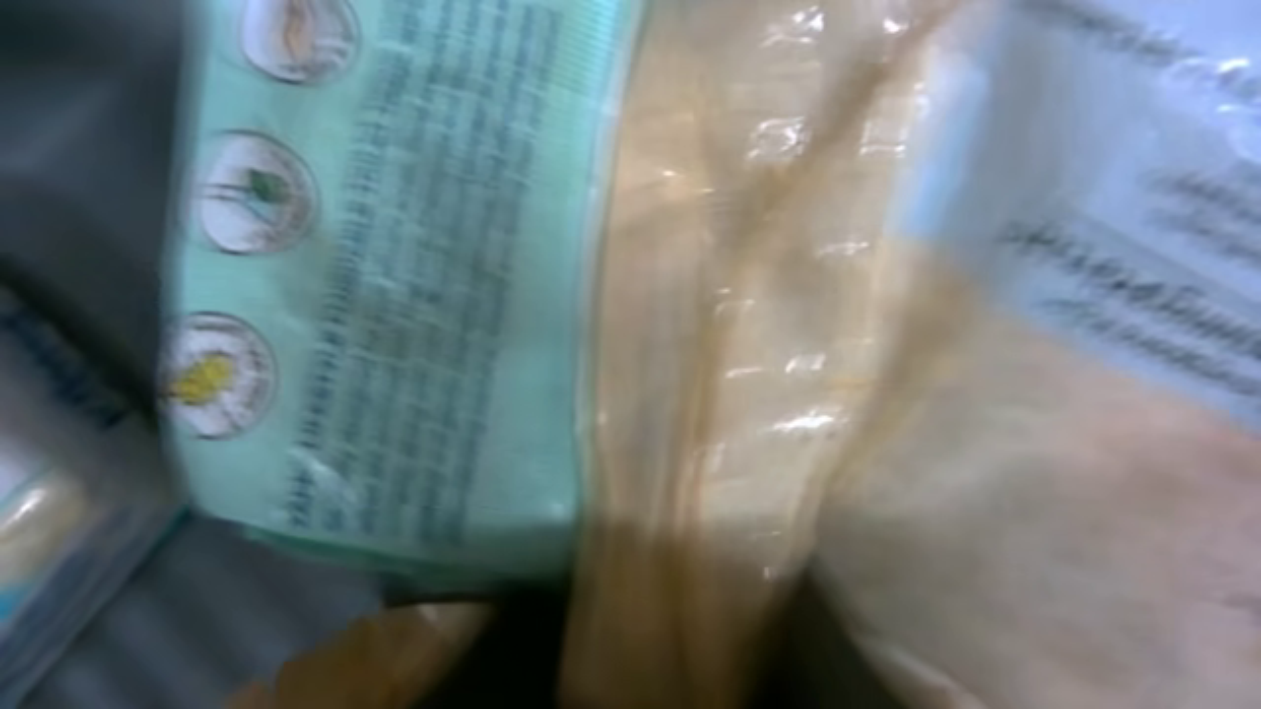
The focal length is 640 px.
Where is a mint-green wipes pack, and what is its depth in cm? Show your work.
Pixel: (400, 121)
Edges: (172, 258), (590, 299)
Span in pixels = √((590 − 172)² + (299 − 258)²) = 420 px
True span ≈ 5.0 cm
Depth = focal length × true span ÷ span in pixels = 640 × 5.0 ÷ 420 = 7.6 cm
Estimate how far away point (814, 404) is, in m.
0.092
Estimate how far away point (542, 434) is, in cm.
8.0
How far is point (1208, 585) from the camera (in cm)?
10.1
